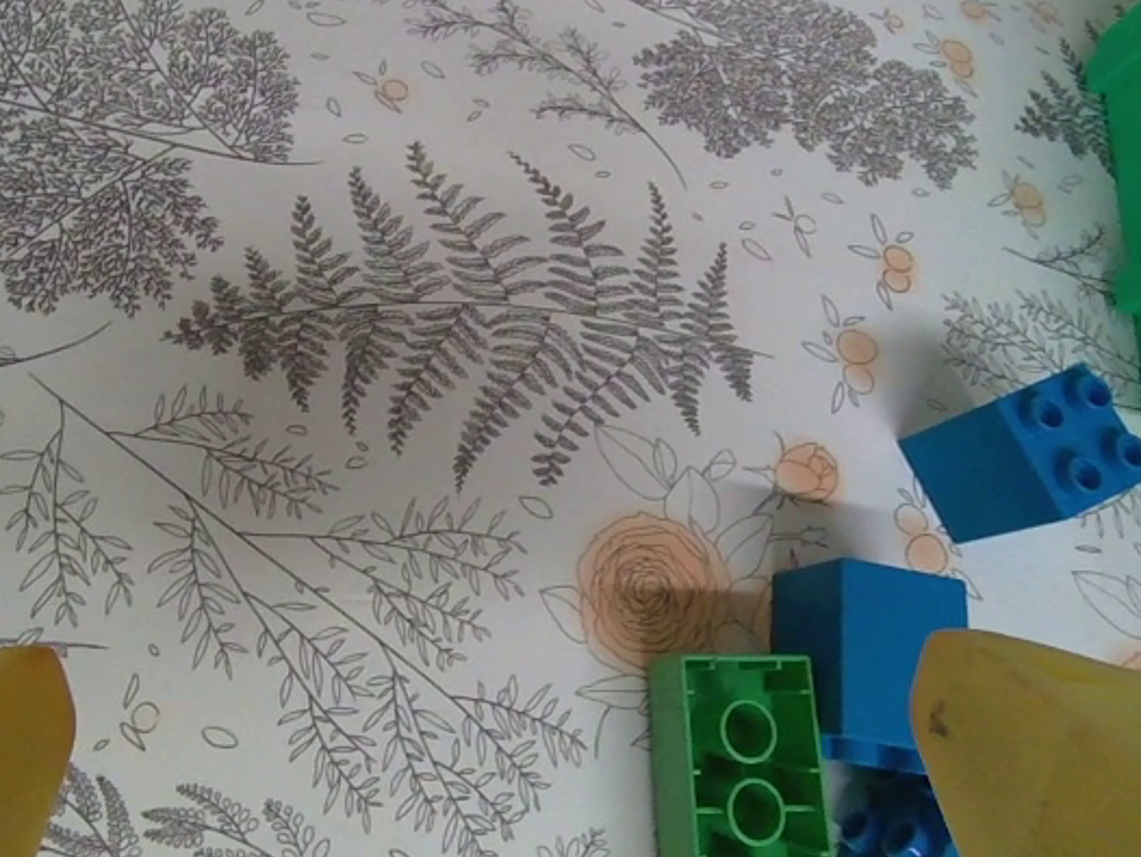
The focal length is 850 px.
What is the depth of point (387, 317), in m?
0.226
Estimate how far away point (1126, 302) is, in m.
0.263
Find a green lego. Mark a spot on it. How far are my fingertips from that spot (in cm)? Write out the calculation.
Where the fingertips would meet: pixel (489, 681), depth ≈ 9.4 cm
Green lego: pixel (734, 727), depth ≈ 19.1 cm
Ahead = object depth - fingertip depth = 19.1 - 9.4 = 9.7 cm
Right of the fingertips ≈ 5.7 cm
Down from the fingertips ≈ 4.6 cm
Total distance = √(ahead² + right² + down²) = √(9.7² + 5.7² + 4.6²) = 12.2 cm
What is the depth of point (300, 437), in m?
0.211
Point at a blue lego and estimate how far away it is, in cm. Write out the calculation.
Location: (1022, 463)
Edges: (1003, 398), (1055, 520)
Size in the image = √((1055 - 1003)² + (520 - 398)²) = 133 px
Physical size ≈ 3.1 cm
Depth = focal length · physical size / size in the image = 850 · 3.1 / 133 = 19.8 cm
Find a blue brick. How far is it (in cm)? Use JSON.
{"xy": [896, 842], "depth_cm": 18.1}
